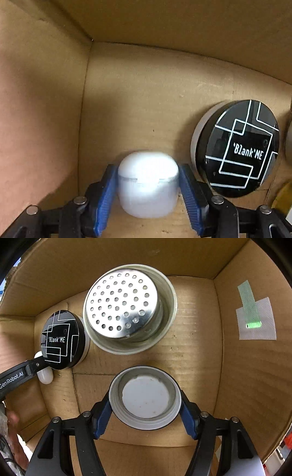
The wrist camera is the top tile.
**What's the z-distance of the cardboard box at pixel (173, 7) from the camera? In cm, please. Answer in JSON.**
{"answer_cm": 6.1}

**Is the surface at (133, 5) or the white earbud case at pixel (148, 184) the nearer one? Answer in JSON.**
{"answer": "surface at (133, 5)"}

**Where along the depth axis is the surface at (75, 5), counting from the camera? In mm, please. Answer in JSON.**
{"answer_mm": 63}

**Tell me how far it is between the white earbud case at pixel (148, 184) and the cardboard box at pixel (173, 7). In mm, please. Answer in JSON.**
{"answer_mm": 103}

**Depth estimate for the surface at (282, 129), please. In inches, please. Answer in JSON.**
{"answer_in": 5.0}

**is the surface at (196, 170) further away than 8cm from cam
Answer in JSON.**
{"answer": true}

